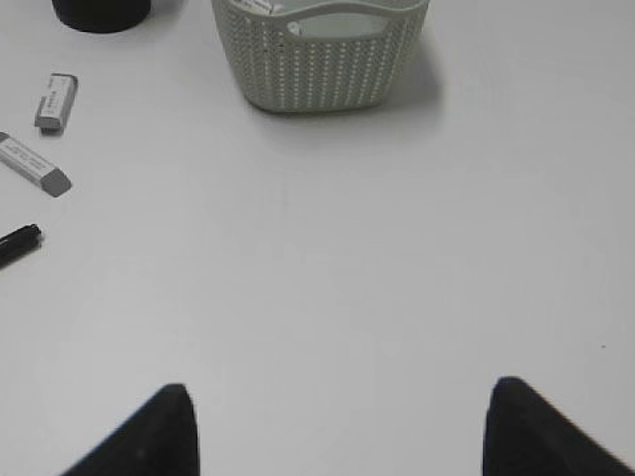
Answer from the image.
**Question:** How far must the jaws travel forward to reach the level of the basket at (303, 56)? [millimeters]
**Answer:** Approx. 370 mm

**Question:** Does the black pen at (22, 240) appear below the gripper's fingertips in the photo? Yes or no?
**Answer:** No

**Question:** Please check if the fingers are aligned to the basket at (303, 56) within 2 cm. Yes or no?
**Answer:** No

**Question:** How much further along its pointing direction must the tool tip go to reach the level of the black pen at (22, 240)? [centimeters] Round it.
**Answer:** Approx. 28 cm

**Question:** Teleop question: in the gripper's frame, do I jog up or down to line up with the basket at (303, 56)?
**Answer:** Up

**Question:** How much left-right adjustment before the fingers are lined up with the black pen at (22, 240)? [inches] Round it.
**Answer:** Left by 7 in

